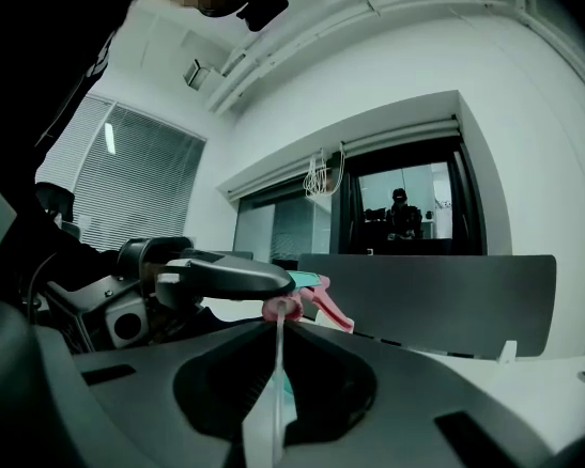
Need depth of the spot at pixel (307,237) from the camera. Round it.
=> Around 1.46 metres
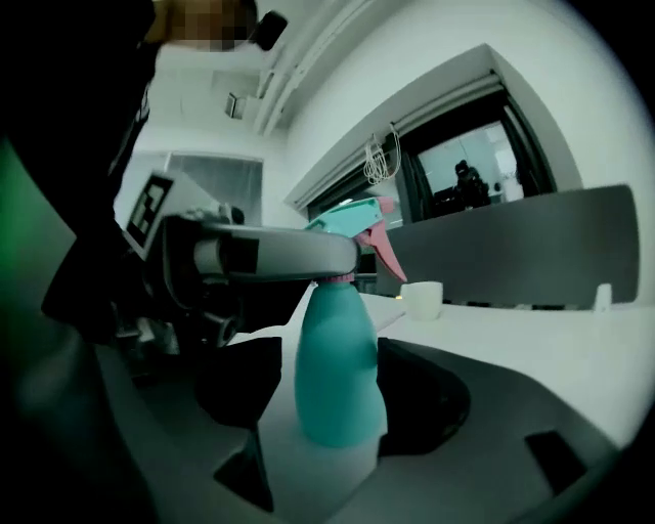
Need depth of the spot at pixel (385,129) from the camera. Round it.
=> Around 0.78 metres
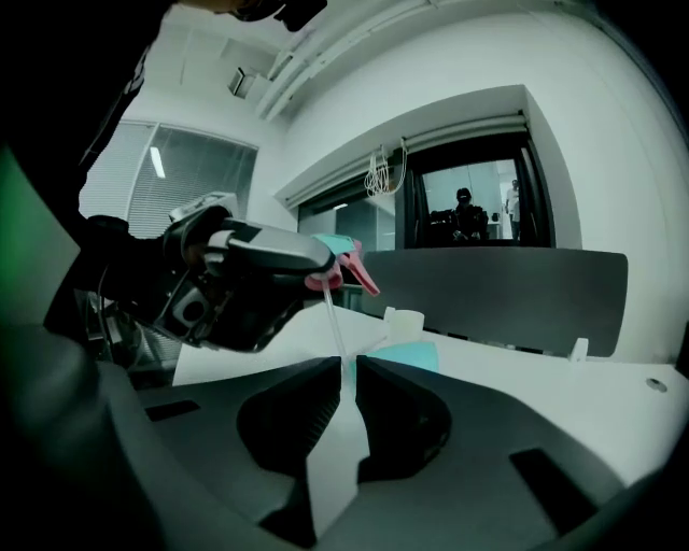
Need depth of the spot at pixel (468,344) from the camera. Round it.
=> Around 0.34 metres
